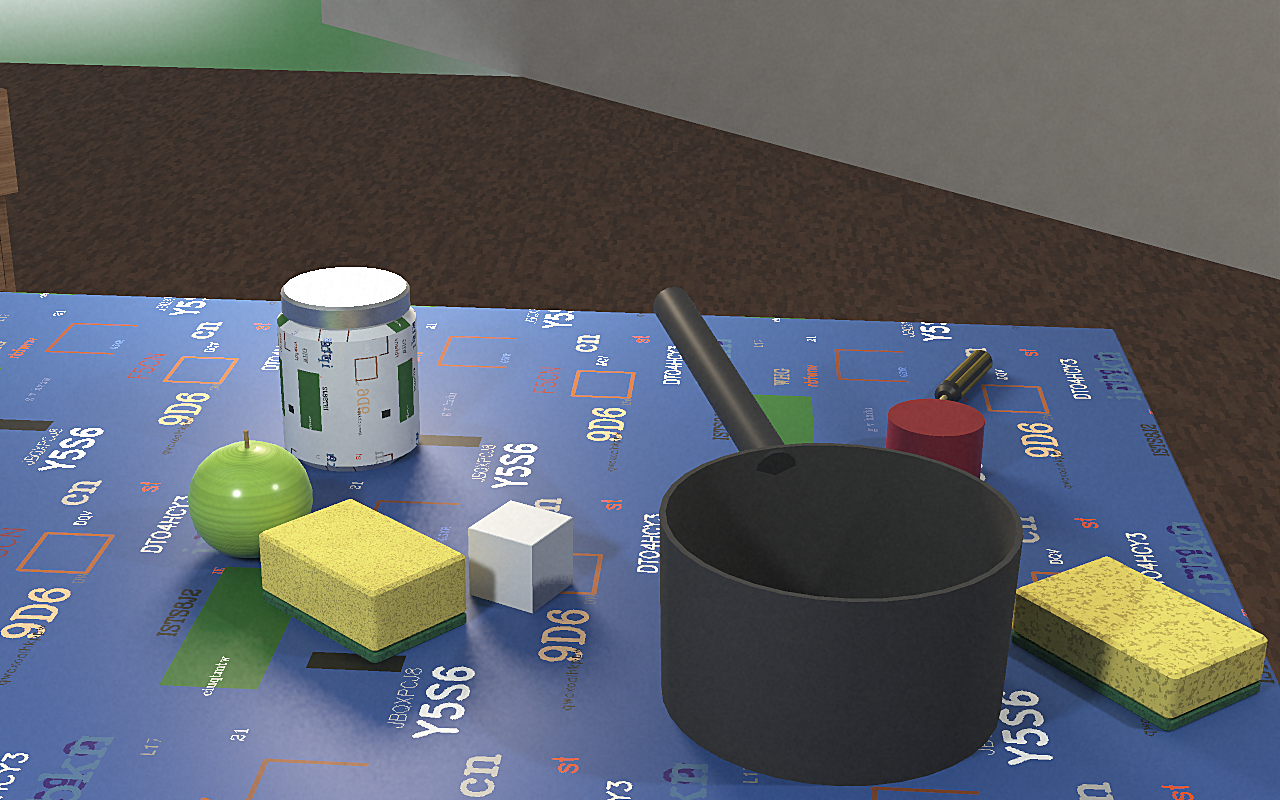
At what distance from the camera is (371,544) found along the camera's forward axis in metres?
1.001

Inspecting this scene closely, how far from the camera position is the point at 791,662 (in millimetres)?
853

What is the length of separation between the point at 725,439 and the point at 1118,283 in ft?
9.307

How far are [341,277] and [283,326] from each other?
0.168 ft

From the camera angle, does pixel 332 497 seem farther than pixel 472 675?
Yes

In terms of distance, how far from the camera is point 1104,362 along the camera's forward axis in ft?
4.481

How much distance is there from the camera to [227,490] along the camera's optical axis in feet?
3.407

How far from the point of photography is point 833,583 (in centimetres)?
101.7

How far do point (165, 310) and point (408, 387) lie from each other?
0.341m

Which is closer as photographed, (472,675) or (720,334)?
(472,675)

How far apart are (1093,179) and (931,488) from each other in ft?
11.081

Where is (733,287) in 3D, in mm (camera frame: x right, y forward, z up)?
(185, 3855, 223)

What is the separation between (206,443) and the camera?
1.216 m

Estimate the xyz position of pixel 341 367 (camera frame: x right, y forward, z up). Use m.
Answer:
(-0.176, 1.148, 0.019)

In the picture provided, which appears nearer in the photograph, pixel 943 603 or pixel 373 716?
pixel 943 603

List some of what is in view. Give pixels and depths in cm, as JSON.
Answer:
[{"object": "screwdriver", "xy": [964, 376], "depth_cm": 129.4}, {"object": "block", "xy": [520, 556], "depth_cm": 100.9}]

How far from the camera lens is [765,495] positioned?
993 millimetres

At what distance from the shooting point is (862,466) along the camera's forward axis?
0.991 meters
